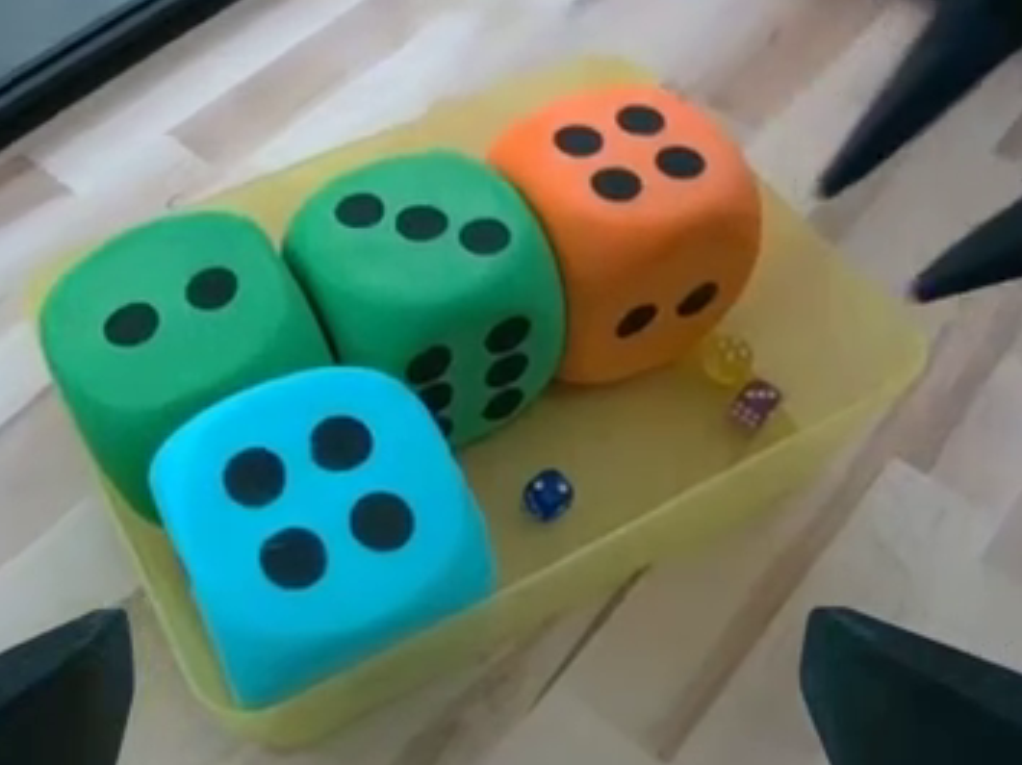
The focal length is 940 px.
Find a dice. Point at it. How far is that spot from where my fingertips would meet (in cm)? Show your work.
Where the fingertips would meet: pixel (476, 641), depth ≈ 11.0 cm
Dice: pixel (622, 163), depth ≈ 31.8 cm
Forward = object depth - fingertip depth = 31.8 - 11.0 = 20.8 cm
Right of the fingertips ≈ 6.9 cm
Down from the fingertips ≈ -12.7 cm
Distance = √(forward² + right² + down²) = √(20.8² + 6.9² + (-12.7)²) = 25.3 cm
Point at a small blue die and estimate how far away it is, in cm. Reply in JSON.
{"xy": [549, 489], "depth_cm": 33.2}
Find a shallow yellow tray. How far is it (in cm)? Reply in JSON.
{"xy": [584, 437], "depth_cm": 35.7}
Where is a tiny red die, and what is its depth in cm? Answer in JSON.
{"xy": [757, 399], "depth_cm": 35.2}
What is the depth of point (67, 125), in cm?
45.7
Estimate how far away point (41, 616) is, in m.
0.328
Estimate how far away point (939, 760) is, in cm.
8.5
